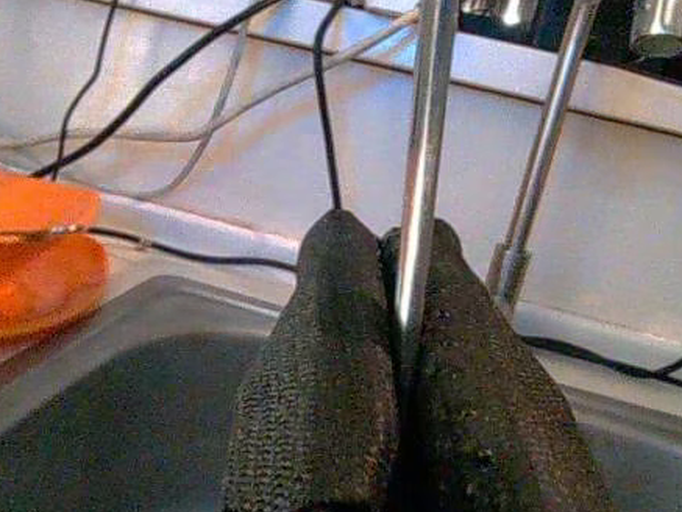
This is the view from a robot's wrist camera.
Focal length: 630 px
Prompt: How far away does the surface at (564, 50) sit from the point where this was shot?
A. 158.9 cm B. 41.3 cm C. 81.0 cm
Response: B

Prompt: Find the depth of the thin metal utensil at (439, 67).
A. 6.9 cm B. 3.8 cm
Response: A

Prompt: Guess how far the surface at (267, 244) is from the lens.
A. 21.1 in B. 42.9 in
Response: A

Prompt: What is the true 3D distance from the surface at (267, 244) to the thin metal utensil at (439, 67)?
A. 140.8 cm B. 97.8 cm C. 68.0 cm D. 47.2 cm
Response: D

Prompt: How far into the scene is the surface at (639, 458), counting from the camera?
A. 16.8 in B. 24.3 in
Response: A

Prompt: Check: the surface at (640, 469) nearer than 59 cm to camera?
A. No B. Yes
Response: B

